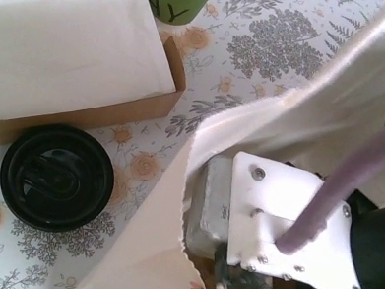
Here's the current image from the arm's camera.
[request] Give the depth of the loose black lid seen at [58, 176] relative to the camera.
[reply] Estimated at 333mm.
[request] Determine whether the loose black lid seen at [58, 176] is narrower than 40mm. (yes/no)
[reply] no
